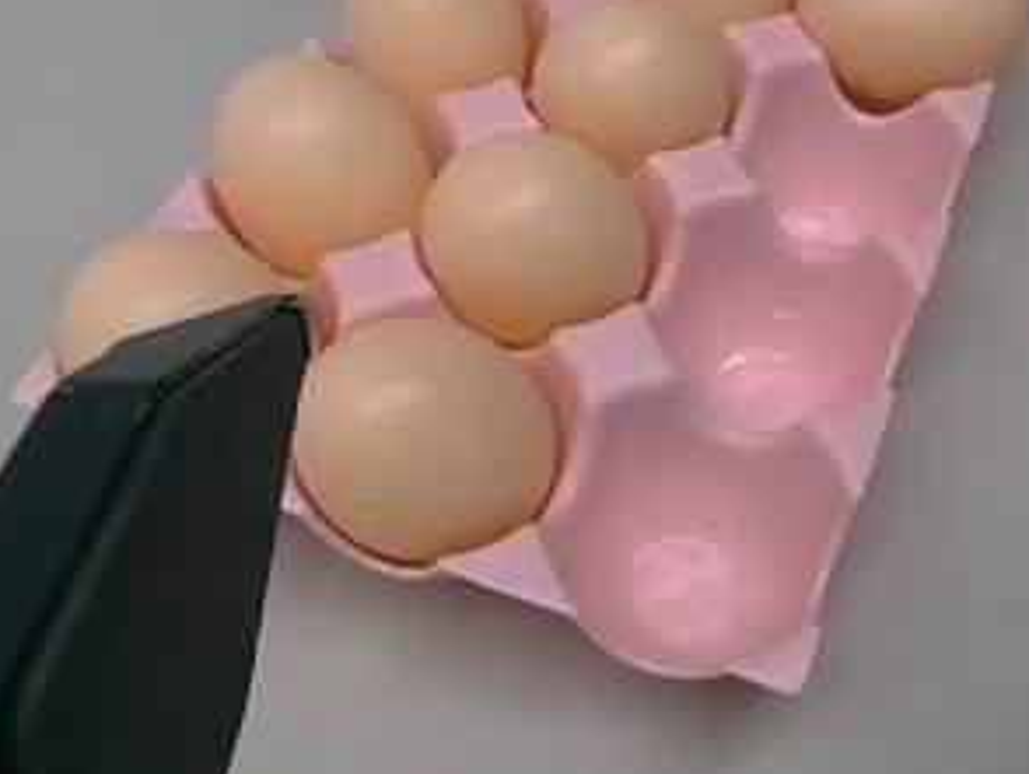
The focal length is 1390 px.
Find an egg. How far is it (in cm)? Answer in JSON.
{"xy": [428, 436], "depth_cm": 20.4}
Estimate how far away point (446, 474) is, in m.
0.204
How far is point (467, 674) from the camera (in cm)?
22.2
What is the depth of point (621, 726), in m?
0.217
